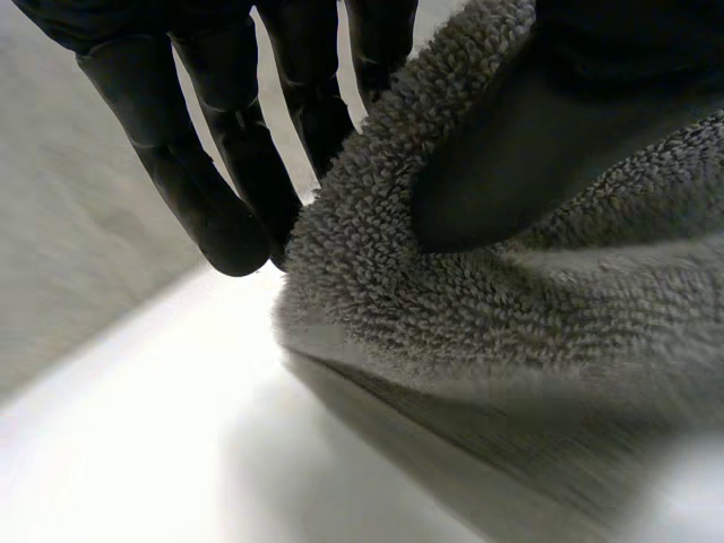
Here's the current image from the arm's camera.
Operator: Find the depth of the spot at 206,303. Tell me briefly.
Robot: About 47.2 cm.
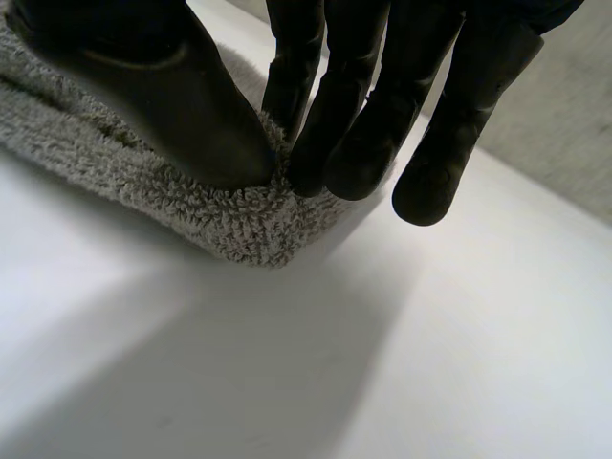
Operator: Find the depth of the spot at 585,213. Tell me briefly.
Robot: About 54.6 cm.
